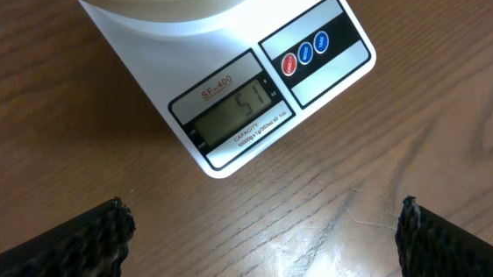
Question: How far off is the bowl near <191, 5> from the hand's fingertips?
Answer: approximately 0.090 m

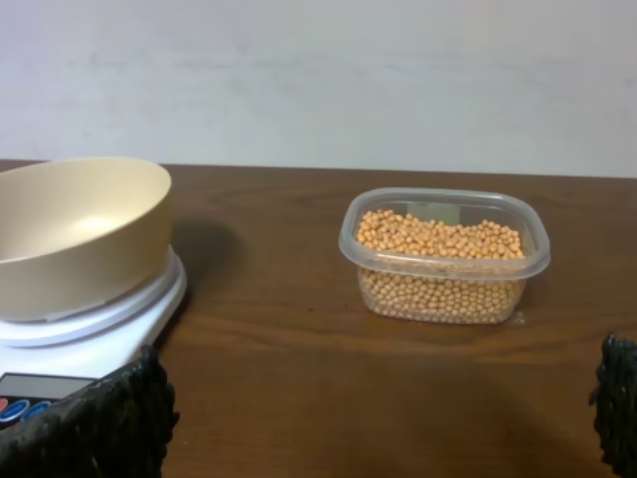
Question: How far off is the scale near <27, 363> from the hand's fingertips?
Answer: approximately 0.303 m

